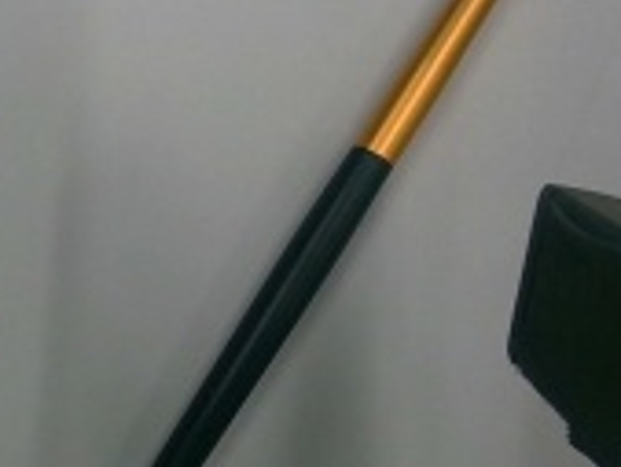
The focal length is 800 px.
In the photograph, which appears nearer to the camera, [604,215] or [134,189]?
[604,215]

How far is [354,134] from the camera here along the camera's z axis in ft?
0.47

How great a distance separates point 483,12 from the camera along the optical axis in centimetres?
14.3

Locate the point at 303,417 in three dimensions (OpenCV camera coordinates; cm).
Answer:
(-0.2, 3.2, 14.0)

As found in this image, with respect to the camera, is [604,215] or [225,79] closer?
[604,215]

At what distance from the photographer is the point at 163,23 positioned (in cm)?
14.0

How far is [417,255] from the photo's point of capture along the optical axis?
14.5 centimetres

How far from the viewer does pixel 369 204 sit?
13.9cm

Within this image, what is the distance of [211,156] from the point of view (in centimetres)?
14.0

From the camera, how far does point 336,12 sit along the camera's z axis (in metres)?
0.14

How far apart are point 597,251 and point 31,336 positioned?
0.09m

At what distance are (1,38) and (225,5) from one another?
0.131ft

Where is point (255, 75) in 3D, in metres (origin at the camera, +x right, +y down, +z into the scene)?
(-0.010, -0.028, 0.142)

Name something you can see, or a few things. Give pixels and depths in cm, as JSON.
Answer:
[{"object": "unmarked brush", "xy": [277, 318], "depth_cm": 13.6}]

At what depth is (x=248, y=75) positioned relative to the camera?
14.2cm

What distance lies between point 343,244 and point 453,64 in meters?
0.04

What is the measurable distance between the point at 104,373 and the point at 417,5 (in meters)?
0.08
